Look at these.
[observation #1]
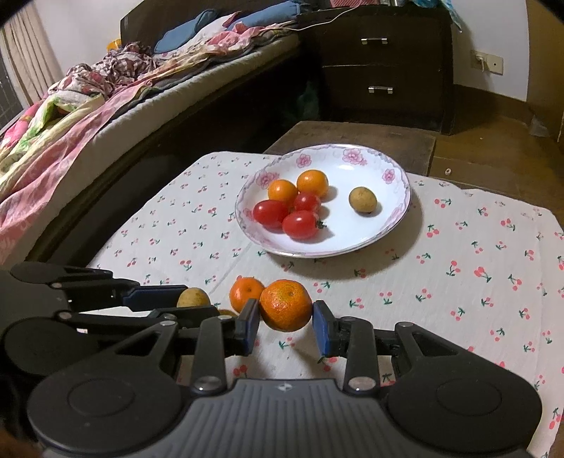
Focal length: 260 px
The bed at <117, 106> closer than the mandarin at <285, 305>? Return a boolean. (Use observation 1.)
False
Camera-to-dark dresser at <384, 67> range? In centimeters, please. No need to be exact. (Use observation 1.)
74 cm.
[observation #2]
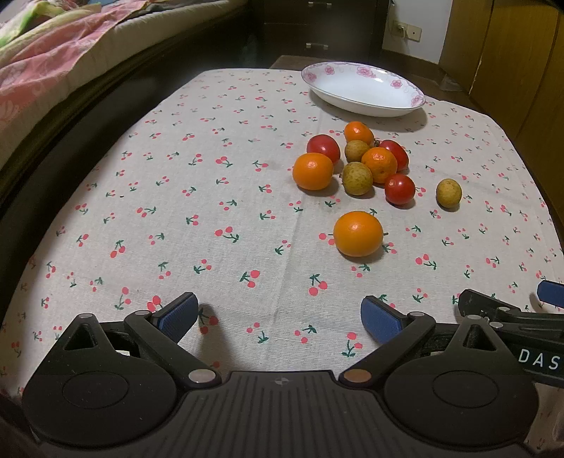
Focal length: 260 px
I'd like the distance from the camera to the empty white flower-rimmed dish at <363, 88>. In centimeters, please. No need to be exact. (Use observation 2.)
36 cm.
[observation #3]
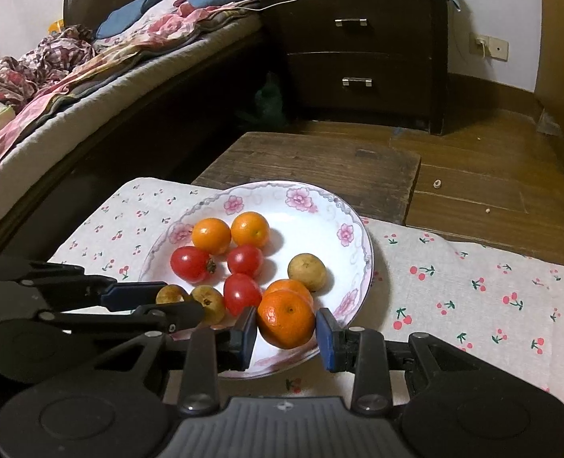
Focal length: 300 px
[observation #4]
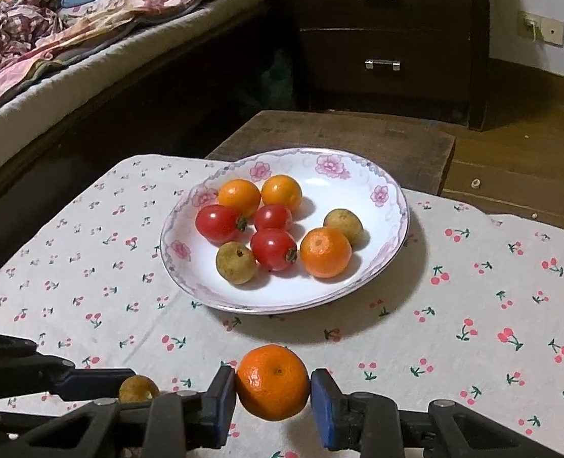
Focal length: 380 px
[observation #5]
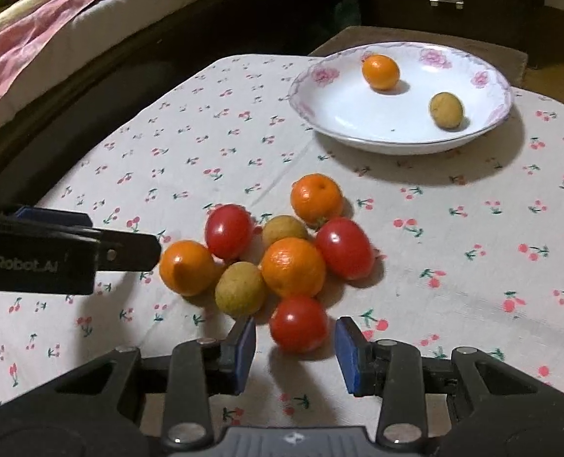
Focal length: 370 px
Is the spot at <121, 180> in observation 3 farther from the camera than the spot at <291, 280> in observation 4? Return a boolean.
True
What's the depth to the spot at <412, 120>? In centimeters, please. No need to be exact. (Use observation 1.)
85 cm.
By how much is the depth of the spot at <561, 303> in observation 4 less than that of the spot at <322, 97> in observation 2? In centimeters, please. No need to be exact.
10 cm.
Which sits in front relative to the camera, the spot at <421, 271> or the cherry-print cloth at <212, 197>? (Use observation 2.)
The spot at <421, 271>.
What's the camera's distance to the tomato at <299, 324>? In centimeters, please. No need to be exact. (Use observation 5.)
17 cm.
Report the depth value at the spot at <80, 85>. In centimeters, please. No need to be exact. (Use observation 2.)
22 cm.
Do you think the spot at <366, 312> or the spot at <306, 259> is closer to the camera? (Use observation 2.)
The spot at <366, 312>.
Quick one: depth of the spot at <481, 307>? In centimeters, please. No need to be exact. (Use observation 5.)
17 cm.
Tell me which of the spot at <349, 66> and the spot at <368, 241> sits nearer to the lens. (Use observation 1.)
The spot at <368, 241>.
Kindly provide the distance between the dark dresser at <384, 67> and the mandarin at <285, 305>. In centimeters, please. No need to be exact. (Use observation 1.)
96 cm.
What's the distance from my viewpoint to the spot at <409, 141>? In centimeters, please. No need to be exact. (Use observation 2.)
29 cm.
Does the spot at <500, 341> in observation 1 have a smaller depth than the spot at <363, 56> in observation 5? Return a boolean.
True
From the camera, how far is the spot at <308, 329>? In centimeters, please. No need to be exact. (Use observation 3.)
14 cm.
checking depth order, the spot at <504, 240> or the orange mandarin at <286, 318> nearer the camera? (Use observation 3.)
The orange mandarin at <286, 318>.
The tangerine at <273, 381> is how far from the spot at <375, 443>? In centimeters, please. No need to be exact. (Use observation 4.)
7 cm.
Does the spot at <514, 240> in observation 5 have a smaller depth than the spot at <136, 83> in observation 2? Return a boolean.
True
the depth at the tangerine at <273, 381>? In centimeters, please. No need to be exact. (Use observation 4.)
13 cm.
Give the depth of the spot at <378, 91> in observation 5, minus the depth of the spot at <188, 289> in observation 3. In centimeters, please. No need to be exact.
8 cm.
